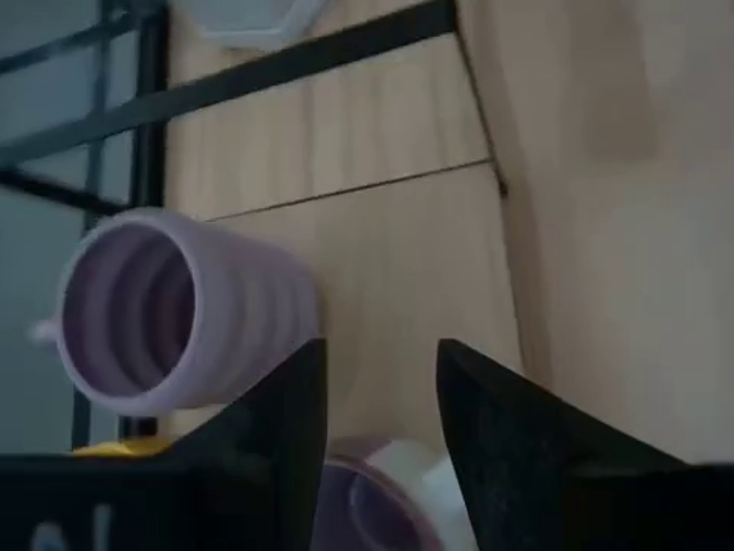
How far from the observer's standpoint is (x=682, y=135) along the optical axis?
271 mm

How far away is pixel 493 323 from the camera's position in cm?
24.7

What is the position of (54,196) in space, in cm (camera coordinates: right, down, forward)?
(-16.1, -4.0, 24.6)

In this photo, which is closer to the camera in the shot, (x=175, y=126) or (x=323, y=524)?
(x=323, y=524)

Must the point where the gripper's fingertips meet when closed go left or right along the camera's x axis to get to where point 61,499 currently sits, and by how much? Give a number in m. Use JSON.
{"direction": "left", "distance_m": 0.027}

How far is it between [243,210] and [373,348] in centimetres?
14.8

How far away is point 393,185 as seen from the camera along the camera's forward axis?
276 mm

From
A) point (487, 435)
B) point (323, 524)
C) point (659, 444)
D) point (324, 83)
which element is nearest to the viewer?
point (487, 435)

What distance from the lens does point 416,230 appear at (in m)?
0.267

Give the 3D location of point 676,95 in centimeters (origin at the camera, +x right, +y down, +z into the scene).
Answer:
(16.8, -9.8, 27.5)

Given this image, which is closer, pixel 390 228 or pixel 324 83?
pixel 390 228

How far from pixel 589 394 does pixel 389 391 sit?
0.107m

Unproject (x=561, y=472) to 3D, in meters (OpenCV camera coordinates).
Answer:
(0.023, 0.024, 0.060)

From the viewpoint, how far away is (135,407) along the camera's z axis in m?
0.186

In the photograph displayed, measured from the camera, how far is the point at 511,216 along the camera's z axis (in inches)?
11.60

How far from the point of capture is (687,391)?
0.831 feet

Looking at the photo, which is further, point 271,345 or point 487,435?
point 271,345

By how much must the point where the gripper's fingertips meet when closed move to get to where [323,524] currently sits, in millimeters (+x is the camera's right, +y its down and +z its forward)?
(-21, 66, 59)

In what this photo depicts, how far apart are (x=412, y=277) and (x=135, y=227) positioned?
5.42 inches

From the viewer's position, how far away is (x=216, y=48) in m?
0.379

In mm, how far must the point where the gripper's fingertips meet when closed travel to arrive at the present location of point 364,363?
159

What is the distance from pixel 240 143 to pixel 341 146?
0.081 metres

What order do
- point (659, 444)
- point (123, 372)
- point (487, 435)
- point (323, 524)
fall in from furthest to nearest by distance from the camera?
point (659, 444)
point (123, 372)
point (323, 524)
point (487, 435)

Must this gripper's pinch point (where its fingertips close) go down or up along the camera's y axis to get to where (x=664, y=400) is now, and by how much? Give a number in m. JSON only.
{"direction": "down", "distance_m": 0.043}

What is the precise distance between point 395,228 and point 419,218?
0.57 inches

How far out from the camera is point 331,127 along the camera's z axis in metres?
0.338

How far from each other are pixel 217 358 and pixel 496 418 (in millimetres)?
139
